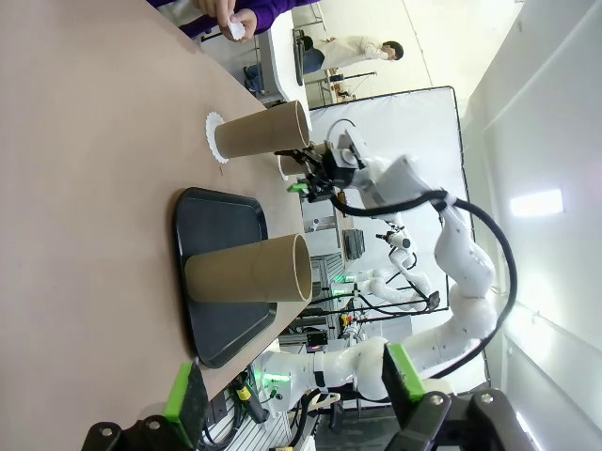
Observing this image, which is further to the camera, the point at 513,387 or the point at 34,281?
the point at 513,387

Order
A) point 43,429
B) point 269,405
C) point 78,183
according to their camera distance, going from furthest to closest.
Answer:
1. point 269,405
2. point 78,183
3. point 43,429

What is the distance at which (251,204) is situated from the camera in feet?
2.33

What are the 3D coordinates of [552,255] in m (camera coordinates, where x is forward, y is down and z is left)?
(2.277, 0.185, -2.148)

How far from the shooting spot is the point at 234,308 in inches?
22.47

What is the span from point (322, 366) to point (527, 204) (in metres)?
2.85

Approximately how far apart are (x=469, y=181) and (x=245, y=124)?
3.80m

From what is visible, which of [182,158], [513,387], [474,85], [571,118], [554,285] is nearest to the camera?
[182,158]

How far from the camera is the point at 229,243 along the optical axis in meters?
0.59

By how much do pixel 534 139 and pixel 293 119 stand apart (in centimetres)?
292.4

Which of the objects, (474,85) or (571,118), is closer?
(571,118)

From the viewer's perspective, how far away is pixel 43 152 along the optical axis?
0.765ft

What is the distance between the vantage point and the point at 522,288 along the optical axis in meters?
2.84

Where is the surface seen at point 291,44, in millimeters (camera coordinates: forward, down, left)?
(1495, -920, 19)

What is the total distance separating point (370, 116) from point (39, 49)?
3554 millimetres

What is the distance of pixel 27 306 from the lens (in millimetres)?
203

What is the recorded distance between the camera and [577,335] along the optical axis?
1.82 m

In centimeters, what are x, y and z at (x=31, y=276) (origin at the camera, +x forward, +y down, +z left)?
(21.2, 3.5, 20.8)

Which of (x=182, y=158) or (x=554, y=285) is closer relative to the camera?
(x=182, y=158)

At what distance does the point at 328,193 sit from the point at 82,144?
0.52 meters

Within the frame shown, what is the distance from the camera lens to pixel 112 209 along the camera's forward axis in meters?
0.32

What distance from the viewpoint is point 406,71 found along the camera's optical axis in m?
3.62

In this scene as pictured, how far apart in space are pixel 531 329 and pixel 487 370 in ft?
3.82
